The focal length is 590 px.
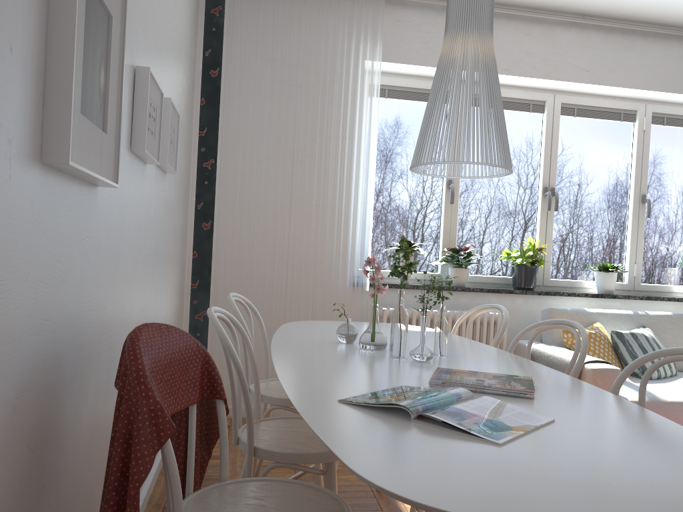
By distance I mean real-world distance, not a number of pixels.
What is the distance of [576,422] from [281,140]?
2.95 m

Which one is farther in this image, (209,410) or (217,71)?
(217,71)

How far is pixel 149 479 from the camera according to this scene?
2652 millimetres

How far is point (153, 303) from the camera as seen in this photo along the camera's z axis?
100 inches

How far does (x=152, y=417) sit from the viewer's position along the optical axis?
1173 mm

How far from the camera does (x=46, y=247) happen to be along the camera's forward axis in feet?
3.81

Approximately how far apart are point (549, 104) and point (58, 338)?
13.5ft

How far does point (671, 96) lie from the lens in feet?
14.6

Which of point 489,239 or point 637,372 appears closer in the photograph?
point 637,372

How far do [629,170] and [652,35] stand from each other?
99 cm

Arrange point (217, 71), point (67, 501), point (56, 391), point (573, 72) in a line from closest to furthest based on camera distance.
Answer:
point (56, 391) → point (67, 501) → point (217, 71) → point (573, 72)

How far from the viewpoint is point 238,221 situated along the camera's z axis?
3.83m

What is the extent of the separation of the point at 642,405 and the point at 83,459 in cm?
150

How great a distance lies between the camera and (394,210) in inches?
171

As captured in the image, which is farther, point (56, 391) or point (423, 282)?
point (423, 282)

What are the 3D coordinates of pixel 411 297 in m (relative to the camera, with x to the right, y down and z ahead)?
(0.49, 0.21, 4.11)

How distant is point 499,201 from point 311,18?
6.19 feet

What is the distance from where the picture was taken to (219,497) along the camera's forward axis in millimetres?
1429

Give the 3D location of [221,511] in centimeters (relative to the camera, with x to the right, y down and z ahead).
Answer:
(-27, 56, 135)

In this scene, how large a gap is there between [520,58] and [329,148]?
5.02 feet

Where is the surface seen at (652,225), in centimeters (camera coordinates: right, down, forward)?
(245, -33, 466)

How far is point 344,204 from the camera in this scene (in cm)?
394

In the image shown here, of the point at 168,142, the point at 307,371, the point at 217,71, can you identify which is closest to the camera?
the point at 307,371
